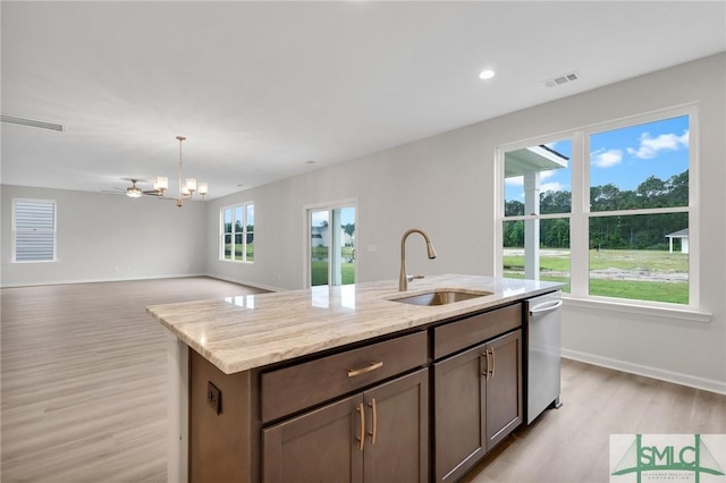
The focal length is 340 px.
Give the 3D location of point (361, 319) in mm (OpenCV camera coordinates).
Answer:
(-7, 313, 1374)

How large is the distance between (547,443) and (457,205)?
2955 mm

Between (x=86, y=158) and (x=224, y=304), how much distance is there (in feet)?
20.2

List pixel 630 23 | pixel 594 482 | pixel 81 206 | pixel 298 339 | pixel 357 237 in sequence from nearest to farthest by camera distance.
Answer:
pixel 298 339, pixel 594 482, pixel 630 23, pixel 357 237, pixel 81 206

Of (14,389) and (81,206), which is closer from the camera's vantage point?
(14,389)

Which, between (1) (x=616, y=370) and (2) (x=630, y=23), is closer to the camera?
(2) (x=630, y=23)

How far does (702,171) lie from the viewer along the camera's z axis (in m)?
2.79

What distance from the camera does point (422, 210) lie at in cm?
490

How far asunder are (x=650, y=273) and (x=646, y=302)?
0.87 feet

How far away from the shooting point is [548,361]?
228cm

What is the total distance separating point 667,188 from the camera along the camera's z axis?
3.05m

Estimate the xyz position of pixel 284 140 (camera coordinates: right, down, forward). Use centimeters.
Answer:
(-115, -148, 498)

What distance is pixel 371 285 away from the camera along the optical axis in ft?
7.85

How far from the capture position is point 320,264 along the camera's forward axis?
7.08m

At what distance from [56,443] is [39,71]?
2.96m

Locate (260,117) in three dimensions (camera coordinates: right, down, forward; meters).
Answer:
(-1.23, -1.49, 4.09)

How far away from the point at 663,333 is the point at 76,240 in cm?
1259

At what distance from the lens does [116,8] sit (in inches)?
85.7

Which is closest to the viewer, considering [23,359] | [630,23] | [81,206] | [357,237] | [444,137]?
[630,23]

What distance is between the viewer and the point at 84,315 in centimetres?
541

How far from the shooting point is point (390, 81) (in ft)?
10.5

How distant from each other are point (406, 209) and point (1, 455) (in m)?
4.52
